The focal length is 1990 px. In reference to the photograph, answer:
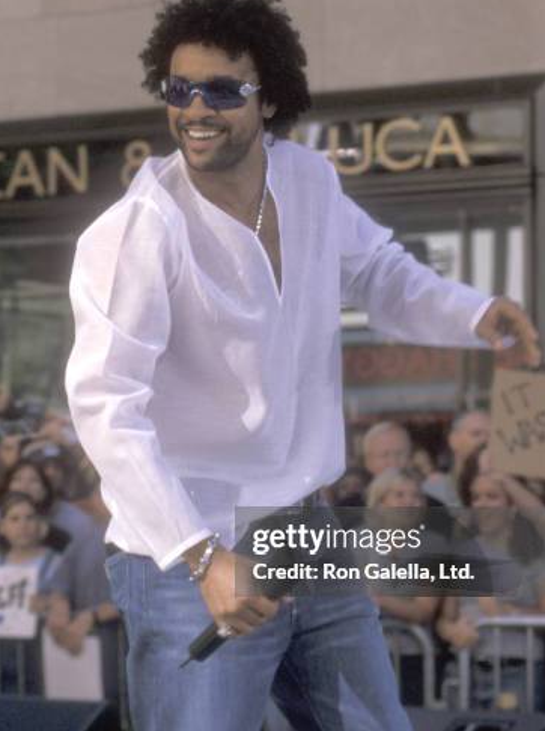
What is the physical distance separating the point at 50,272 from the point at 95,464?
6998 millimetres

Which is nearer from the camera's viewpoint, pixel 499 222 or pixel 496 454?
pixel 496 454

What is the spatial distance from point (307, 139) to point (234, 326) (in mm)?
6374

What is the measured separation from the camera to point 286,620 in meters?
3.19

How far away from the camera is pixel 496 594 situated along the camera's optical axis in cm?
324

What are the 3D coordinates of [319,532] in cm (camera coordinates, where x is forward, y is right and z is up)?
(311, 7, -26)

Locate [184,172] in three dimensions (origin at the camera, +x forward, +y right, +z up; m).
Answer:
(3.25, -0.14, 0.32)

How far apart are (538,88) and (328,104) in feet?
3.33

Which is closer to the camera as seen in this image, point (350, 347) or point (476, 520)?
point (476, 520)

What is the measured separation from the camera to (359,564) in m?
3.15

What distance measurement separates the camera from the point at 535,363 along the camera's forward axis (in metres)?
3.36

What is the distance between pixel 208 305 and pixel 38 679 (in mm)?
4761

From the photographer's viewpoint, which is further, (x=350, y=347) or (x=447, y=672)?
(x=350, y=347)

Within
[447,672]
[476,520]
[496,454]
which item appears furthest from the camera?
[447,672]

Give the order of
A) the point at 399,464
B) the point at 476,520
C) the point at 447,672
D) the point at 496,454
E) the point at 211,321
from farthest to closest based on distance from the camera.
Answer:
the point at 399,464
the point at 447,672
the point at 496,454
the point at 476,520
the point at 211,321

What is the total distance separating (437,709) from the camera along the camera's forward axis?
6.64 meters

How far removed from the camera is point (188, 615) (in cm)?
309

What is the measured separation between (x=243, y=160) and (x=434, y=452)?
552 centimetres

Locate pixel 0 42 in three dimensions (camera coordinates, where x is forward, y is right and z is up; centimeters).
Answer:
(989, -135, 160)

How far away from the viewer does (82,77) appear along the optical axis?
9726 mm

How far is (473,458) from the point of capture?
8004 millimetres

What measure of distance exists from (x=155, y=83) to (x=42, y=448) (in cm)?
586

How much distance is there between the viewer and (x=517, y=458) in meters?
4.72
